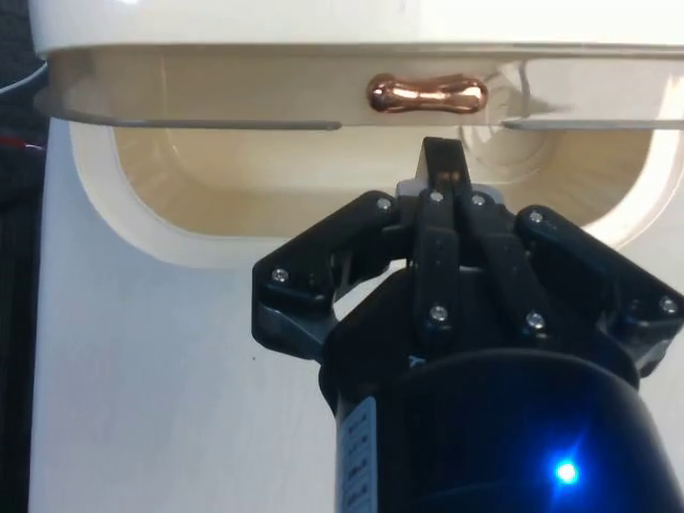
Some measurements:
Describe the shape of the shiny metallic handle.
It is a short bar that is narrower in the middle and has rounded, bulging ends.
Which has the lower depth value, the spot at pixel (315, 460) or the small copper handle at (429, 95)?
The small copper handle at (429, 95).
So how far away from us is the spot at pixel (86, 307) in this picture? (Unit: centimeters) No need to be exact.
54 centimetres.
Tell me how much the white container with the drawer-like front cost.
Can't tell from the photo.
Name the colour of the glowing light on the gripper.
The glowing light is blue.
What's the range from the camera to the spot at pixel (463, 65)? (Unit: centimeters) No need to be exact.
24 centimetres.
